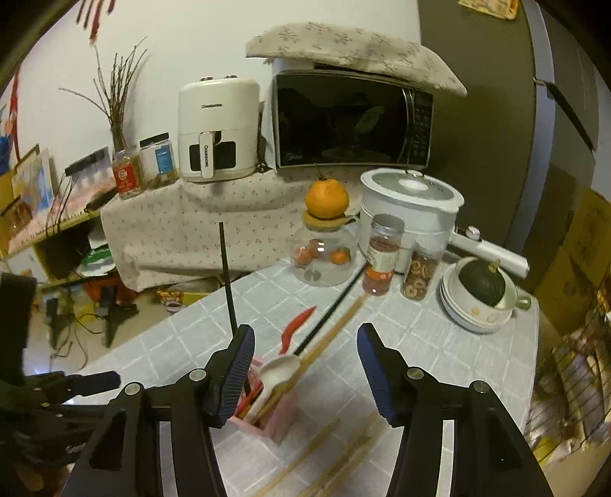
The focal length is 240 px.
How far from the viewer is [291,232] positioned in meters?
0.686

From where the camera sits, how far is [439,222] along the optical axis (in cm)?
38.9

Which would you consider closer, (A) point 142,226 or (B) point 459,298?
(B) point 459,298

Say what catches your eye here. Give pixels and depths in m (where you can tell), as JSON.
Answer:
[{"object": "squash", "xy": [481, 283], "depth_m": 0.324}, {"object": "clear jar", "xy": [323, 254]}, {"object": "orange fruit", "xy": [327, 199], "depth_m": 0.390}, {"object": "counter cloth", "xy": [180, 233], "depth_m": 0.606}, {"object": "white spoon", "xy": [281, 369], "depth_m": 0.201}, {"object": "microwave", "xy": [351, 121], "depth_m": 0.491}]

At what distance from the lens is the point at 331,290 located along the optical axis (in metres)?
0.458

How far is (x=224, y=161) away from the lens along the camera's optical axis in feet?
1.785

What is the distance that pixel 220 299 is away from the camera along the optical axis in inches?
17.16

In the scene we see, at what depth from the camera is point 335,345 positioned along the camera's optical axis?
359 millimetres

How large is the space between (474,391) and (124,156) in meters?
0.788

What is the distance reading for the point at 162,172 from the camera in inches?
21.03

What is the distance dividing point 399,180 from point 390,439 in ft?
1.597

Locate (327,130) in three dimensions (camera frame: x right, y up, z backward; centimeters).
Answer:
(4.9, 33.5, -49.9)

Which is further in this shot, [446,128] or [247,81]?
[446,128]

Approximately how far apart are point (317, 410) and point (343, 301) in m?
0.212

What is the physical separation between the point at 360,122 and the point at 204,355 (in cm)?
60.8

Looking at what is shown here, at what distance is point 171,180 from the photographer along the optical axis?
0.561 meters

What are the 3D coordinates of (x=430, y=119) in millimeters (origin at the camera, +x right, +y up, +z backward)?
(357, 432, -509)

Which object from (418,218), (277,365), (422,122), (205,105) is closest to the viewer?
(277,365)
